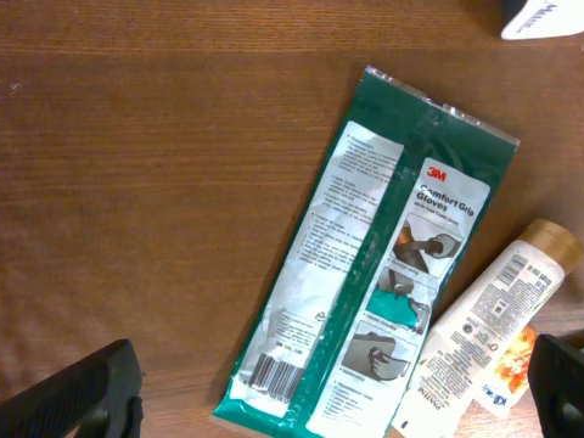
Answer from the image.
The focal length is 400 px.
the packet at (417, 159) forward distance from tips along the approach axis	9.3 inches.
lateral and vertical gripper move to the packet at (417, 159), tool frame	2.6 inches to the right and 1.0 inches down.
